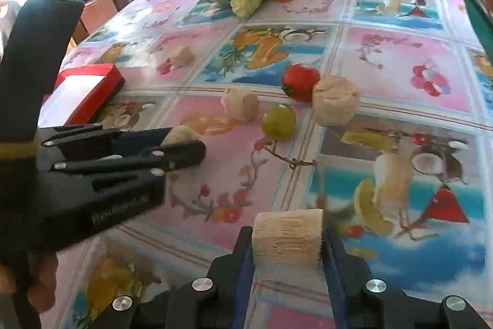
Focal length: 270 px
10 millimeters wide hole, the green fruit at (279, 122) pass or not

Nope.

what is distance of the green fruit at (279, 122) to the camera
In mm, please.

Somewhere near 182 millimeters.

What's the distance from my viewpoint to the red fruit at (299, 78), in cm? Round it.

It's 20 centimeters away.

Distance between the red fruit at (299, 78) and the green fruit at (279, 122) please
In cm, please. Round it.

Approximately 4 centimeters.

